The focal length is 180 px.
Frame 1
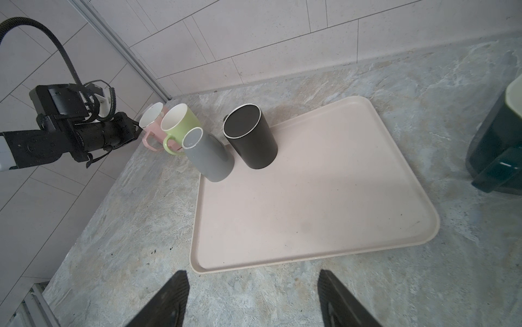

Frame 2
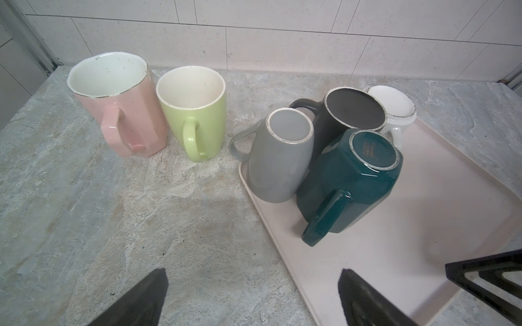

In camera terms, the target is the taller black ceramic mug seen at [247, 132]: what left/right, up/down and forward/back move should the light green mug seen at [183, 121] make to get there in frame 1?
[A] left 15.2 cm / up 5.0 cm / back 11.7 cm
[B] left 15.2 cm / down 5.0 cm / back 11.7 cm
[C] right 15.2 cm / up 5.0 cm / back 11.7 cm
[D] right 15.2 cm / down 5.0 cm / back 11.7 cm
D
